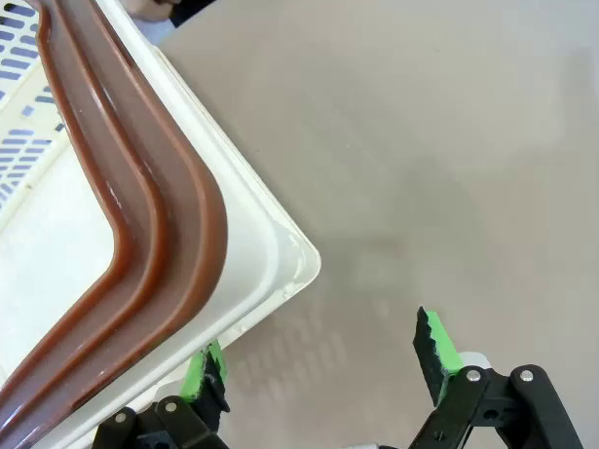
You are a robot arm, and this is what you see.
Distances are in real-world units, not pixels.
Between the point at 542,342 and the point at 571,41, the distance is 28 cm.
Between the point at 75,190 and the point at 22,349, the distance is 18 cm.
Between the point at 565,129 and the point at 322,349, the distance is 27 cm.
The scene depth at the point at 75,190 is 28 cm.
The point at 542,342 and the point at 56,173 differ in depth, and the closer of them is the point at 542,342.
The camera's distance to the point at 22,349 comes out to 27 cm.
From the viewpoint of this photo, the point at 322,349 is 24 cm away.
